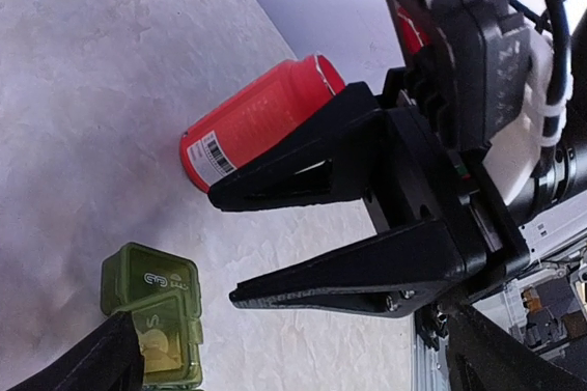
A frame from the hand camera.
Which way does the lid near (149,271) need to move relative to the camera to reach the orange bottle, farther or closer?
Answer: Farther
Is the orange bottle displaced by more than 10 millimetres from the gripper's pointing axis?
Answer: Yes
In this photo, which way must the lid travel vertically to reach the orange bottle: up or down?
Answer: Up
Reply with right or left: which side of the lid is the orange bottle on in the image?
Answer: Right
